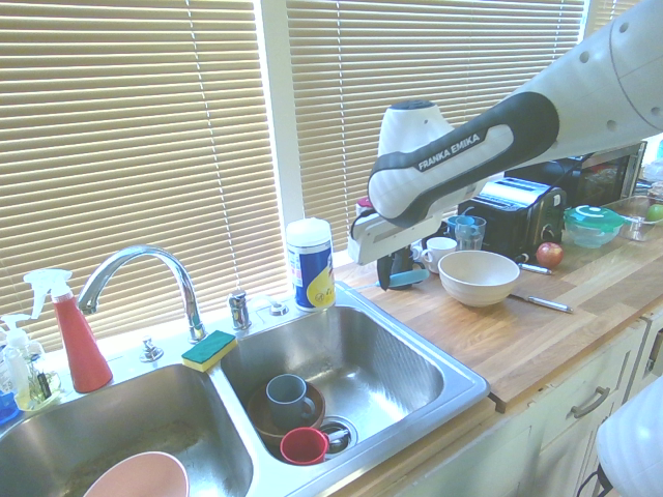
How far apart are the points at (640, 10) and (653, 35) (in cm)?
3.2
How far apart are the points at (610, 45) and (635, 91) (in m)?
0.047
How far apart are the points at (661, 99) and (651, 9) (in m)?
0.072
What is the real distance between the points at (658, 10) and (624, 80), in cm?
5.3
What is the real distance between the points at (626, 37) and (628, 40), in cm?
0.4
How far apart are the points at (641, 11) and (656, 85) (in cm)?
6.4
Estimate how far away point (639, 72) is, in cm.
33.9
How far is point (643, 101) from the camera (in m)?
0.348
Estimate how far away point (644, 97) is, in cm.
34.6
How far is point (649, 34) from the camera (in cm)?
33.0
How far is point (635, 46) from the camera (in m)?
0.337
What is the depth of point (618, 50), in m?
0.348
